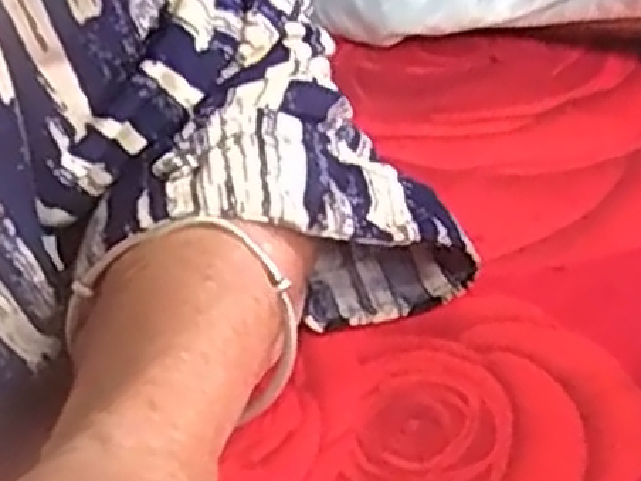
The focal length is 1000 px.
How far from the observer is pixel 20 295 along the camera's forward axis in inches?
10.54

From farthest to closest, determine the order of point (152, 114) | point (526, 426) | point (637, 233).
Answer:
point (637, 233) > point (152, 114) > point (526, 426)

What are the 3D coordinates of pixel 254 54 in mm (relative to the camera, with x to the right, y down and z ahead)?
(-18, -52, 294)

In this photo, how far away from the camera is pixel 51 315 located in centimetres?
27.5

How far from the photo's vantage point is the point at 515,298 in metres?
0.296

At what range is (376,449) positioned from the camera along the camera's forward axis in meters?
0.255

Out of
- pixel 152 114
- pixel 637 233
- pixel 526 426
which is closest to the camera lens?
pixel 526 426

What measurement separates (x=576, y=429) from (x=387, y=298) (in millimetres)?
74

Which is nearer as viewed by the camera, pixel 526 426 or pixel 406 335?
pixel 526 426

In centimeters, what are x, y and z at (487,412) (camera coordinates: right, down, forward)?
(4.4, 4.5, 26.1)

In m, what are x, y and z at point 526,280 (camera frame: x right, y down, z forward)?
(0.063, 0.012, 0.301)

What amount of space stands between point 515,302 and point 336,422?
6.9 centimetres

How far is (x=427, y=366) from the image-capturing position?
27.6cm

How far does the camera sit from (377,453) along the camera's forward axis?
25.4 cm

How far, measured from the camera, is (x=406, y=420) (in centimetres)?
26.1

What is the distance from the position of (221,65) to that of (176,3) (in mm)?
21

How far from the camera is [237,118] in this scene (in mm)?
286

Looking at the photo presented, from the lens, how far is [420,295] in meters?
0.297

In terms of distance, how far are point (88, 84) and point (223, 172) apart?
0.039 metres

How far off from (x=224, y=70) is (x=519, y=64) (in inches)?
6.38

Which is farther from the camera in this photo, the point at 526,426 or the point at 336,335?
the point at 336,335

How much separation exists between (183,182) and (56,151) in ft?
0.107
